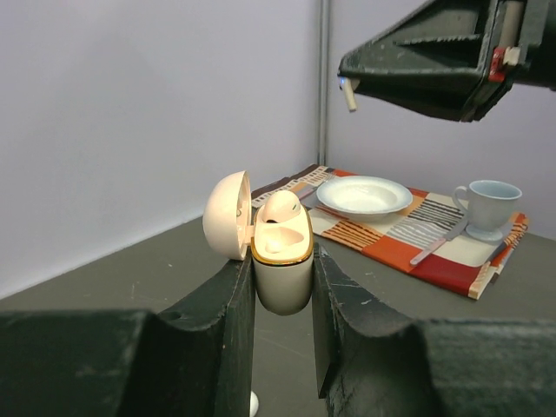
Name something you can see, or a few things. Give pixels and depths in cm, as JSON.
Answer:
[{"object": "open charging case", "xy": [280, 252], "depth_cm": 11.6}]

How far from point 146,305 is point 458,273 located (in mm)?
498

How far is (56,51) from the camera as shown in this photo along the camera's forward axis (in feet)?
1.713

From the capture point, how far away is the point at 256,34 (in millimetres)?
774

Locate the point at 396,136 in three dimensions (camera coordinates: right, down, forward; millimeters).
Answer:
(291, -185, 864)

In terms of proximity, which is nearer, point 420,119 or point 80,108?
point 80,108

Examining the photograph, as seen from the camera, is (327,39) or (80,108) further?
(327,39)

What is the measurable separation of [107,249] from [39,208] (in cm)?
14.1

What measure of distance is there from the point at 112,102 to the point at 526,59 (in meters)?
0.614

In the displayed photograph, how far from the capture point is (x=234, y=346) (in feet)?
0.266

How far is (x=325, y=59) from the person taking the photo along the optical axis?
0.935m

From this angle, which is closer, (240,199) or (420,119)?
(240,199)

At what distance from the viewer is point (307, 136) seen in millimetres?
1007

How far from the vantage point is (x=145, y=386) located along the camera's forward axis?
0.130ft

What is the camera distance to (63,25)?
1.698 feet

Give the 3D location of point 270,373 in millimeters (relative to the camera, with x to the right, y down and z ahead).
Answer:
(-14, 198, 407)

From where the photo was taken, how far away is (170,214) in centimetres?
75.2

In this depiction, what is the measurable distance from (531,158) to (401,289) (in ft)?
1.354
